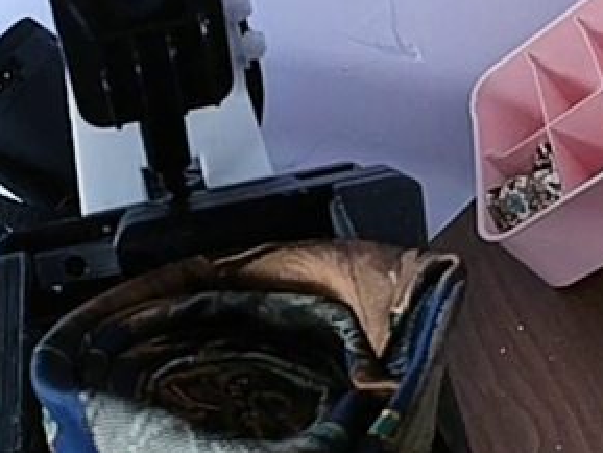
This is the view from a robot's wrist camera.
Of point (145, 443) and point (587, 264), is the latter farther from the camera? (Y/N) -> Y
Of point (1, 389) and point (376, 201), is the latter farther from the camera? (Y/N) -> Y
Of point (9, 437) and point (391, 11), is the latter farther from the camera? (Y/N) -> Y
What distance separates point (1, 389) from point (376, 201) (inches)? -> 3.8 in
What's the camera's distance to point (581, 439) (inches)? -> 16.8 in
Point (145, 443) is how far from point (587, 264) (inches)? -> 18.9 in
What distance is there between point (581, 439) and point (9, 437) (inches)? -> 15.9 in
